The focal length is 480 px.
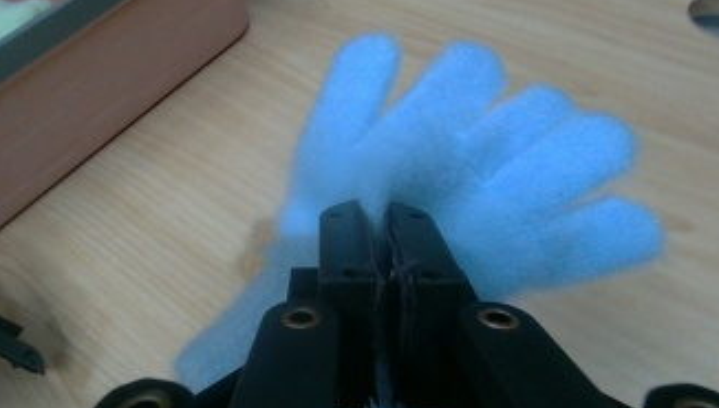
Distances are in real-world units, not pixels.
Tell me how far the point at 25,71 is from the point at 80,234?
8.8 cm

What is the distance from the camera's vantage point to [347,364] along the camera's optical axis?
78mm

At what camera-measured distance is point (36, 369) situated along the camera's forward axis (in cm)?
19.6

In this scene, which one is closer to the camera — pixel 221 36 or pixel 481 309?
pixel 481 309

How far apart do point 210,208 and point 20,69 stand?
0.373ft

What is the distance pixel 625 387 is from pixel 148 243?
0.231 m

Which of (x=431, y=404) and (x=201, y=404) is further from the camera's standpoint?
(x=431, y=404)

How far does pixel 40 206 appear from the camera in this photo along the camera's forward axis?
27.0 centimetres

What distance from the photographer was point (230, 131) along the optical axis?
29.2 cm

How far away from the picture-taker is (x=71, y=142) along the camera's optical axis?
0.270 m

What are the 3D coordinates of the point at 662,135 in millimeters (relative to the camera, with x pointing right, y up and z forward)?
(158, 36, 264)

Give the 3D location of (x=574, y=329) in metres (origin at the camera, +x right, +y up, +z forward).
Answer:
(0.091, -0.054, 0.208)

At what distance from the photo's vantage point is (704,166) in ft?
0.822

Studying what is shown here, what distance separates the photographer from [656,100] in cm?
27.9

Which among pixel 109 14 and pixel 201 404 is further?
pixel 109 14

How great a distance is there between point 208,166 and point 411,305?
0.740 ft

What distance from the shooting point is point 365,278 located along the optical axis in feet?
0.251
